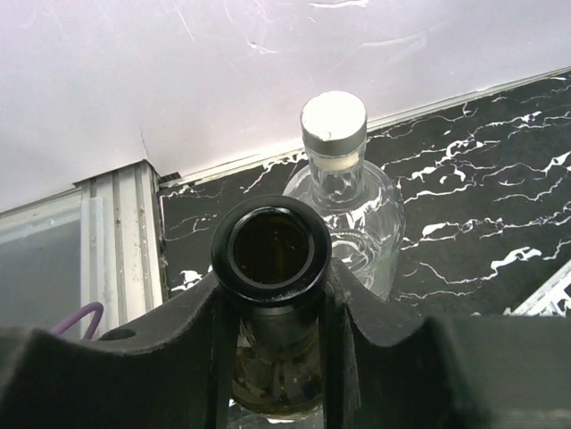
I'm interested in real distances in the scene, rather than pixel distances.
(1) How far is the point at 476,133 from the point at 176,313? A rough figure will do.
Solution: ~0.46 meters
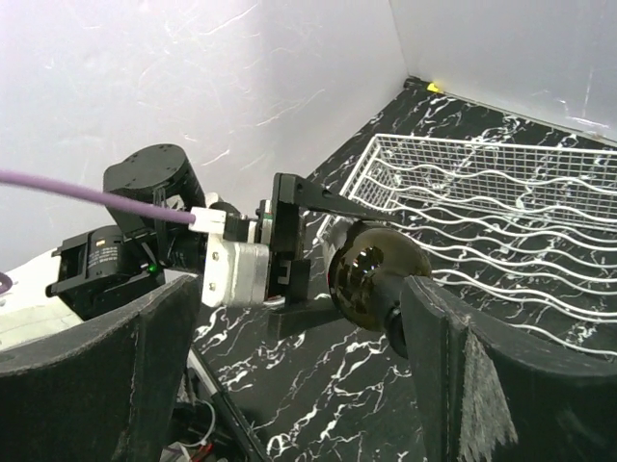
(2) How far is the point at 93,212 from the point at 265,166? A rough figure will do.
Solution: ~0.33 meters
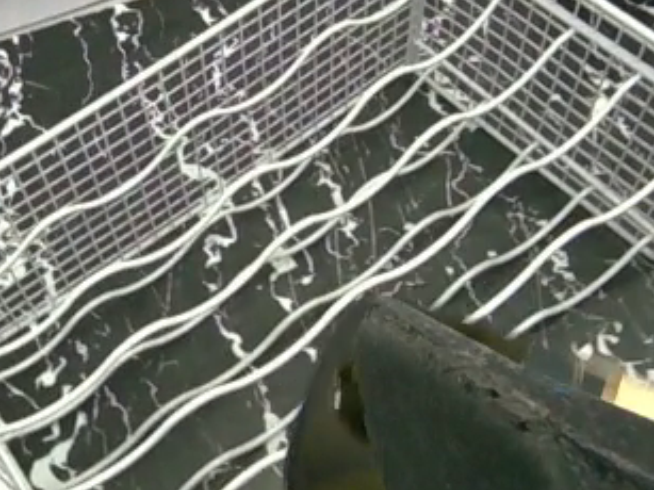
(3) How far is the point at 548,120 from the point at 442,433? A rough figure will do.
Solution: ~0.54 meters
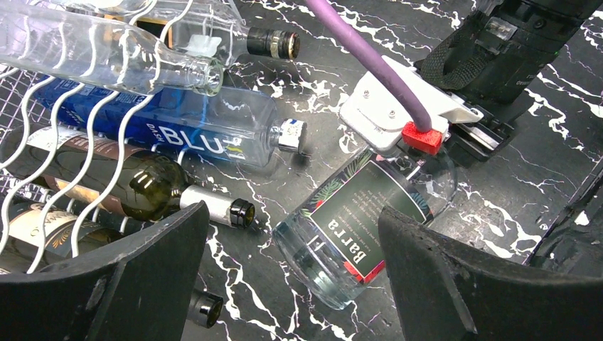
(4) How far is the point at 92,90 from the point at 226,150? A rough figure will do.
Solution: ~0.15 meters
